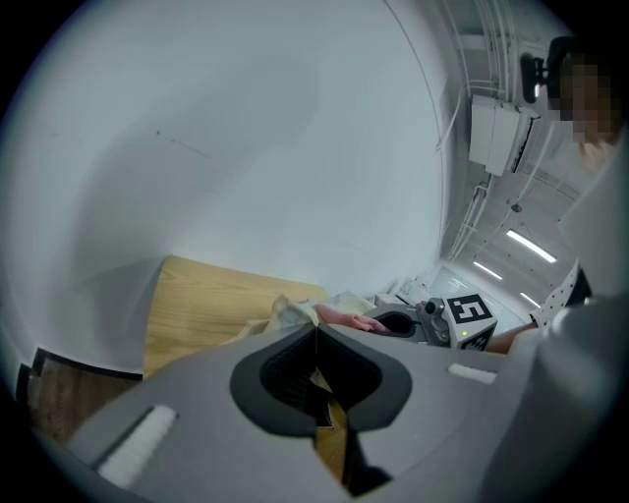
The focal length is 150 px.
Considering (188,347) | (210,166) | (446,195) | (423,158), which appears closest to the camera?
(188,347)

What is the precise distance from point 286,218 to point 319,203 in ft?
0.422

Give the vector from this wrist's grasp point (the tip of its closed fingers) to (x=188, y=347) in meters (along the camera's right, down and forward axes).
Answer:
(-0.197, 0.090, 0.050)

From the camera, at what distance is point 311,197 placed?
17.85 inches

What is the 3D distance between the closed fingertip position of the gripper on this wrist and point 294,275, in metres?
0.469

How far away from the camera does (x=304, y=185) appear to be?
41.9 cm

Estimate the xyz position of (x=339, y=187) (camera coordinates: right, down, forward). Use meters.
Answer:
(0.093, -0.233, 0.500)

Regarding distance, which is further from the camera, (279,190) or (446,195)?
(446,195)

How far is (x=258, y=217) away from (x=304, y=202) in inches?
5.79

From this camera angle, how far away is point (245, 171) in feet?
1.017

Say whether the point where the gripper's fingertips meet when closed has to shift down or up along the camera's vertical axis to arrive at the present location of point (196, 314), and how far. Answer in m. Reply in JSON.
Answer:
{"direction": "down", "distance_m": 0.060}

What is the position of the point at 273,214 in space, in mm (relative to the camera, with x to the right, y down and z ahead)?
(-113, -108, 408)

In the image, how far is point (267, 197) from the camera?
1.230 feet

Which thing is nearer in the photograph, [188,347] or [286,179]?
[188,347]

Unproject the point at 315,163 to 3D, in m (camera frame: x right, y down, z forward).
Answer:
(0.007, -0.267, 0.406)

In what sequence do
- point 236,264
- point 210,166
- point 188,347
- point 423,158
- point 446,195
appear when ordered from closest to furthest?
point 188,347 → point 210,166 → point 236,264 → point 423,158 → point 446,195

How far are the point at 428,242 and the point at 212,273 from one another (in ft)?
8.549

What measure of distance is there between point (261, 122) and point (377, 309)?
0.460m

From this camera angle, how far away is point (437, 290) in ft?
14.122

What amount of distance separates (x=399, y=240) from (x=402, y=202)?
35.3 cm

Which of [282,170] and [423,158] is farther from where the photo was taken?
[423,158]

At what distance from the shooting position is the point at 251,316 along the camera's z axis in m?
0.296

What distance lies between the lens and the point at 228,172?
28.9 centimetres

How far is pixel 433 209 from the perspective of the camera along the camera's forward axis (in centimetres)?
143.1

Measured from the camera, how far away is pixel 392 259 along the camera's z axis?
3.907 ft

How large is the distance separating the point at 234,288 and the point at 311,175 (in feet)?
1.254

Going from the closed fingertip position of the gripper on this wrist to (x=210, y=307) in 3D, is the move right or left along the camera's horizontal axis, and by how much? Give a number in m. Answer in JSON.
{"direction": "left", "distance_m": 0.211}
